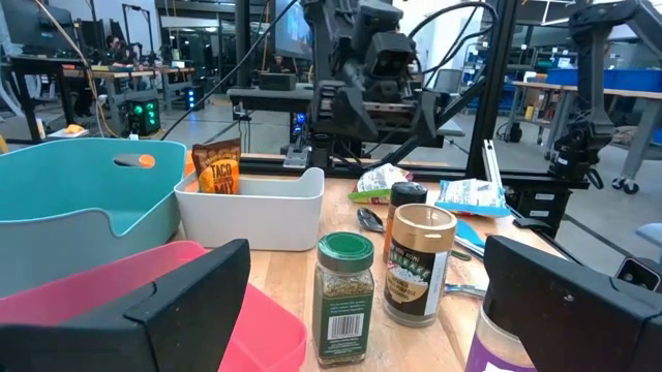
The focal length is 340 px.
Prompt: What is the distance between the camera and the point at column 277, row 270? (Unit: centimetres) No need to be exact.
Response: 41

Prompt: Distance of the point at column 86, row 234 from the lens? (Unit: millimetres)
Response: 272

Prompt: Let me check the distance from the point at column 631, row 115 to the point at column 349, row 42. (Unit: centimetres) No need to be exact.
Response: 433

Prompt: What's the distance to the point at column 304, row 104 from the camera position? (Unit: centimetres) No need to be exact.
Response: 108

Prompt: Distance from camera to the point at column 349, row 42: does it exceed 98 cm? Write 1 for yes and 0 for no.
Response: 0

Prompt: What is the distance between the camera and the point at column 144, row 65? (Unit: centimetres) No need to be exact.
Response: 445

